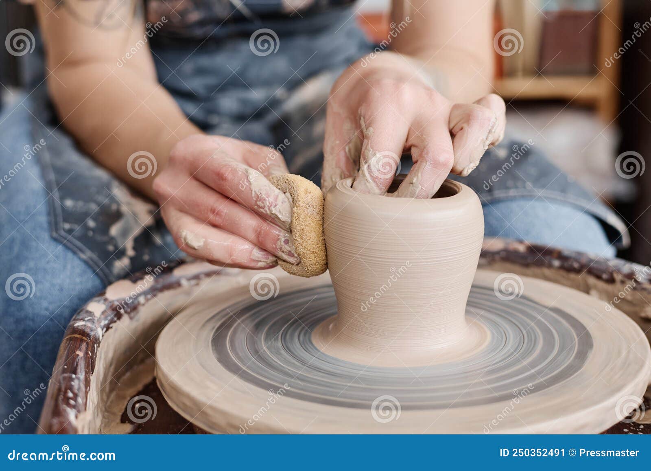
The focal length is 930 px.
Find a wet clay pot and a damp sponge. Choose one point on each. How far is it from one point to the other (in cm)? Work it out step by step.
Wet clay pot: pixel (401, 276), depth ≈ 63.2 cm
Damp sponge: pixel (304, 224), depth ≈ 66.1 cm
Offset in the image plane ≈ 7.5 cm
Depth offset = 66.1 - 63.2 = 2.9 cm
Total distance = √(offset in the image plane² + depth offset²) = √(7.5² + 2.9²) = 8.0 cm
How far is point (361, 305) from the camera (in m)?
0.66
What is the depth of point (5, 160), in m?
0.87
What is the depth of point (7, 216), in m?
0.81
